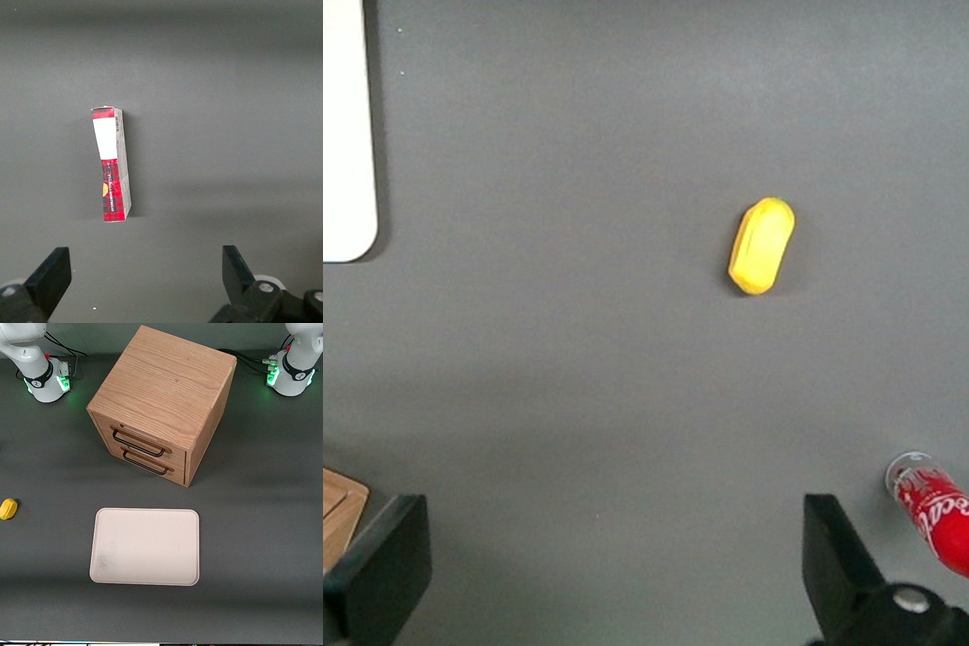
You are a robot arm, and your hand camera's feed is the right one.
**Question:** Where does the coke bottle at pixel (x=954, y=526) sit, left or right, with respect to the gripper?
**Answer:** right

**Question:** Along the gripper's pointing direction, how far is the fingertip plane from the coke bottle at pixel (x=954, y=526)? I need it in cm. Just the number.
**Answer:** 31.1

